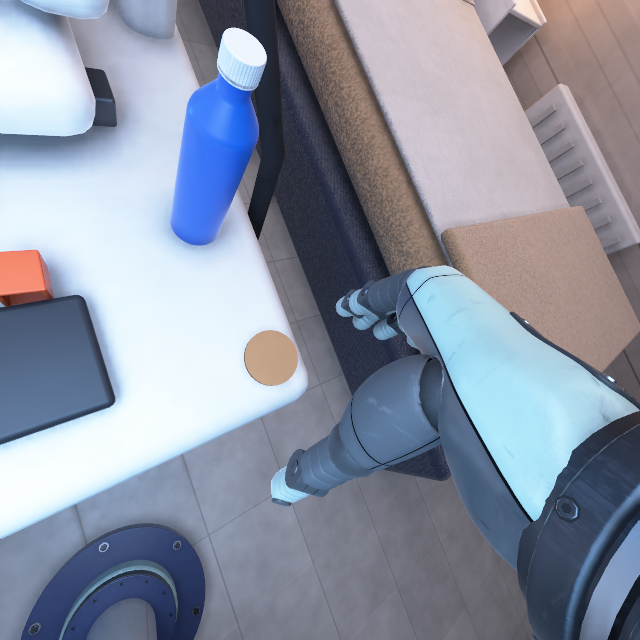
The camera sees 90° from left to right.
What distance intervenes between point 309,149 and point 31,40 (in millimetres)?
1128

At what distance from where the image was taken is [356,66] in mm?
1191

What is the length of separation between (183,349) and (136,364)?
0.054 meters

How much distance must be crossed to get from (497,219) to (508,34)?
182.6 cm

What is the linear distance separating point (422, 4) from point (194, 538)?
2.523m

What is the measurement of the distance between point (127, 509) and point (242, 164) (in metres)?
1.239

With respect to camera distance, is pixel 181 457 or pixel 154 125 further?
pixel 181 457

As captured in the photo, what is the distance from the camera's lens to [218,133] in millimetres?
276

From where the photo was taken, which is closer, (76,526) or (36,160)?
(36,160)

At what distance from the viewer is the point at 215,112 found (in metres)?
0.267

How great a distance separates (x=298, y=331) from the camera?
5.150ft

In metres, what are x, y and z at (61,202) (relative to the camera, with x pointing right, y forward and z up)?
(-0.311, 0.381, 0.142)

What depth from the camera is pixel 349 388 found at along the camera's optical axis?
153.6cm

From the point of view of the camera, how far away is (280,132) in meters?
0.461

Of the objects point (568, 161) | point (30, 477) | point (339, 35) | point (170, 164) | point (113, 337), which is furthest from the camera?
point (568, 161)

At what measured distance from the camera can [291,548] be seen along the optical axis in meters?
1.285

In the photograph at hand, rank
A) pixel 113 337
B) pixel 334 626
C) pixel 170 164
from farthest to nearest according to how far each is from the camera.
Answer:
pixel 334 626, pixel 170 164, pixel 113 337

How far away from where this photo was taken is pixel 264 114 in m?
0.438

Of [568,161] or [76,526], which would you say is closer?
[76,526]

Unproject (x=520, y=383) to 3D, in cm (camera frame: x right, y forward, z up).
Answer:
(4.5, 7.1, -1.4)

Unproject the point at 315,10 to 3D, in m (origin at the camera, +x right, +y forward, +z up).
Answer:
(-0.017, 1.228, 1.202)

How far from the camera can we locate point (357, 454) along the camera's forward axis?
0.111 meters

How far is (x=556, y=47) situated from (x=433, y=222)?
2.066 meters
